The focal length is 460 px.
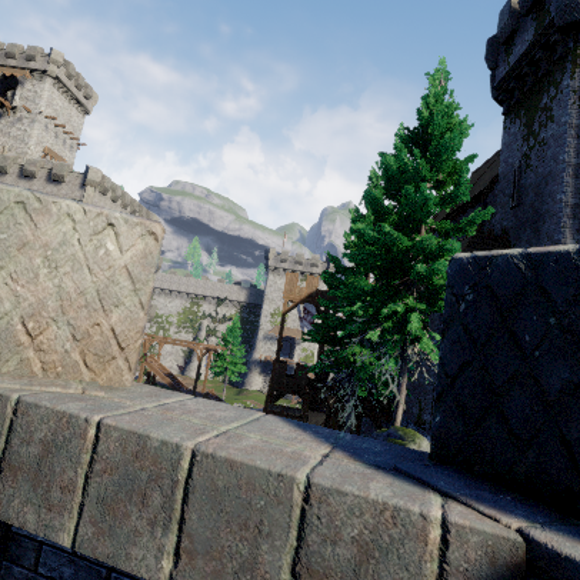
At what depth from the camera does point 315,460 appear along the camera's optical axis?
191 centimetres

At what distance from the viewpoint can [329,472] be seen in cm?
178

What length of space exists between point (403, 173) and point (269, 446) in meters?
14.7

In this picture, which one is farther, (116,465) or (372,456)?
(372,456)

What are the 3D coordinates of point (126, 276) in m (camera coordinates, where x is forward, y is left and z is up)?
(2.66, 0.97, 0.09)

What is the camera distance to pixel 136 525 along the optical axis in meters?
1.83

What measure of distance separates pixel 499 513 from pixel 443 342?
0.86m

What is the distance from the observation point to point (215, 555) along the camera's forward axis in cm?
173

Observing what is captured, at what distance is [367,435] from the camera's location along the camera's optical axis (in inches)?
1105

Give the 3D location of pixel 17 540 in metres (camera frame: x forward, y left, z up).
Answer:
(2.18, 1.27, -1.15)

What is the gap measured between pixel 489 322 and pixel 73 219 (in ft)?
7.30

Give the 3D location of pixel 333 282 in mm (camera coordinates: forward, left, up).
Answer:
(20662, -1893, 440)

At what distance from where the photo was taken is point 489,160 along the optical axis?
32.2m

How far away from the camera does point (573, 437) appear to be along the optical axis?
1.76 meters

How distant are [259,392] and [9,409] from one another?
229 feet

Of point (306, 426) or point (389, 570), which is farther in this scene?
point (306, 426)

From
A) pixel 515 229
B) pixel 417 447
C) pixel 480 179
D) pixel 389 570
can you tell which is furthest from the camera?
pixel 480 179

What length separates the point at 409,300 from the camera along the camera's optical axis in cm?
1500

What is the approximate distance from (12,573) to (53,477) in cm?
63

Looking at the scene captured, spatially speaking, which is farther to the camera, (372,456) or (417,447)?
(417,447)

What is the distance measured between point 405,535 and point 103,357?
182 cm

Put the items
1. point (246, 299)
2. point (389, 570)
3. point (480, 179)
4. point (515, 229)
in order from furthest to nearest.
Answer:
point (246, 299) → point (480, 179) → point (515, 229) → point (389, 570)

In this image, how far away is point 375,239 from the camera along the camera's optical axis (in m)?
15.1
